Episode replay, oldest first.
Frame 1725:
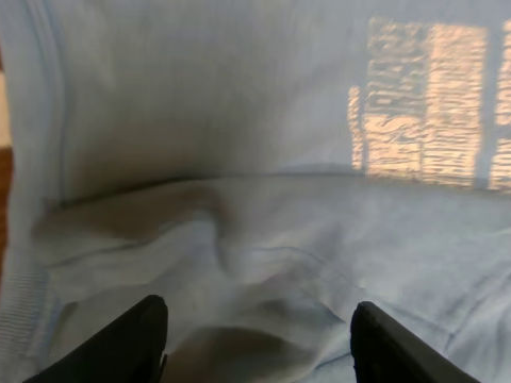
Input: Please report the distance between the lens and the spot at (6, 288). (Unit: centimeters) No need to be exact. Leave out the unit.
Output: 14
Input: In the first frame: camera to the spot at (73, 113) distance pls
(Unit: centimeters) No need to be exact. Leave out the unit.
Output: 13
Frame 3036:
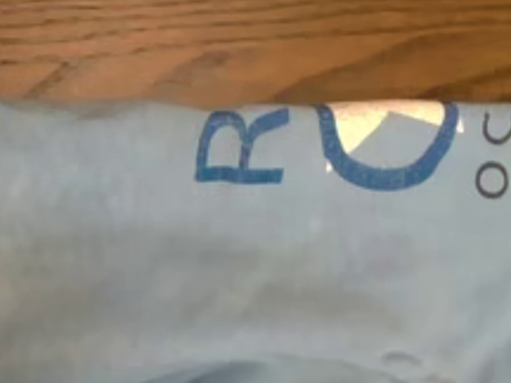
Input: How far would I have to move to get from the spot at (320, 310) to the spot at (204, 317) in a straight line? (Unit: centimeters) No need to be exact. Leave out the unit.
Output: 4
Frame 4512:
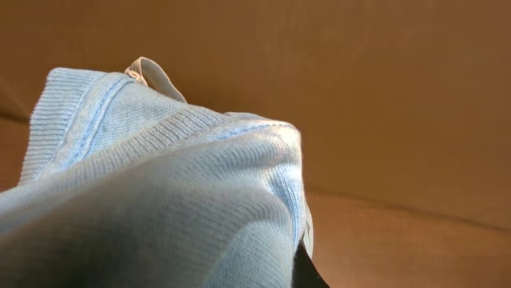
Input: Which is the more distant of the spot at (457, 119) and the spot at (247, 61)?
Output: spot at (457, 119)
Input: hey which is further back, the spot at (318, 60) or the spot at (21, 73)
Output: spot at (21, 73)
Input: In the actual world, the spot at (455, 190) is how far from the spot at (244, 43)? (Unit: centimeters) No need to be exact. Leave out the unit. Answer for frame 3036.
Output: 9
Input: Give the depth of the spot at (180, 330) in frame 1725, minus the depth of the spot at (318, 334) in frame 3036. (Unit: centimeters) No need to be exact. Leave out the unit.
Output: -12
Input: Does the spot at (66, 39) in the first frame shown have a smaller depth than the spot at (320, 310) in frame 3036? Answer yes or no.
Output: yes
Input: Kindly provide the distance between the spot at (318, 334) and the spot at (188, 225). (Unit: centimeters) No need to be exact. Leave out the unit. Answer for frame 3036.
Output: 6
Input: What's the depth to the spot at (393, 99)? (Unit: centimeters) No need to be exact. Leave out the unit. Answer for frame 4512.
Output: 29
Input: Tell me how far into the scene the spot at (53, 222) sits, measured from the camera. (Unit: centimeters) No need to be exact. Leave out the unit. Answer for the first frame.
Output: 14
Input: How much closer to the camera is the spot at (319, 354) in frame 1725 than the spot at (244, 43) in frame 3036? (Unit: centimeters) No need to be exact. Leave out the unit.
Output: 11
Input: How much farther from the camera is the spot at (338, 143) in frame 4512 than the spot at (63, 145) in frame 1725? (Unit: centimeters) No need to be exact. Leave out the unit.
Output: 23
